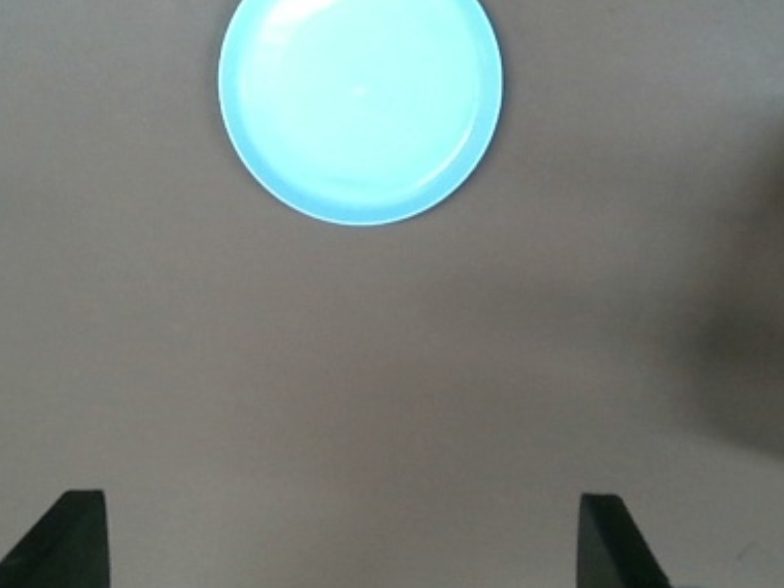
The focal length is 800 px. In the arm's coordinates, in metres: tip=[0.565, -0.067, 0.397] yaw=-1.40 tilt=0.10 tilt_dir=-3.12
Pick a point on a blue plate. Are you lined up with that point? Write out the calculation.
Blue plate: at (360, 52)
Going straight down, the gripper lands at: (385, 220)
Offset right in the image ~ -0.015 m
Offset up in the image ~ 0.112 m
Image right, in the arm's axes = (cos(yaw), sin(yaw)) = (cos(-1.40), sin(-1.40)) = (0.170, -0.985)
Image up, in the arm's axes = (-sin(yaw), cos(yaw)) = (0.985, 0.170)
Move = offset right * image right + offset up * image up = -0.015 * (0.170, -0.985) + 0.112 * (0.985, 0.170) = (0.108, 0.034) m
New position = tip + move = (0.565, -0.067) + (0.108, 0.034) = (0.673, -0.033) m
Length of the move = sqrt(0.108**2 + 0.034**2) = 0.113 m
Lined up (within 0.02 m)? 0.113 >= 0.02, so no
